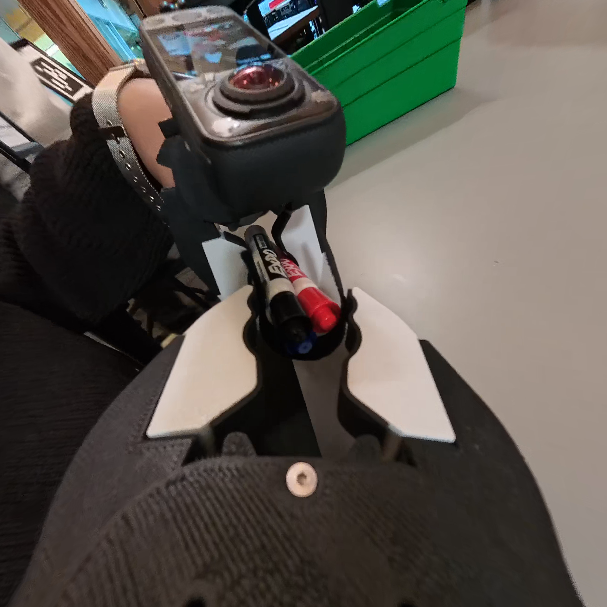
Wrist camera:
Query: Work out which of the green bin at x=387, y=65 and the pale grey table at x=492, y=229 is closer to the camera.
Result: the pale grey table
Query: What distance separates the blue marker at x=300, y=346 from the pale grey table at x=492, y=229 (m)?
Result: 0.186 meters
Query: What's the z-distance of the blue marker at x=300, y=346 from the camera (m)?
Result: 0.122 meters
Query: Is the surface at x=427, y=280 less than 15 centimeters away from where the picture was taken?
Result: no
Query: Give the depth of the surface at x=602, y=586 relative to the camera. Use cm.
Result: 9.4 centimeters
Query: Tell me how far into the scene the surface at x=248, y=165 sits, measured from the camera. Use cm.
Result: 6.7 centimeters
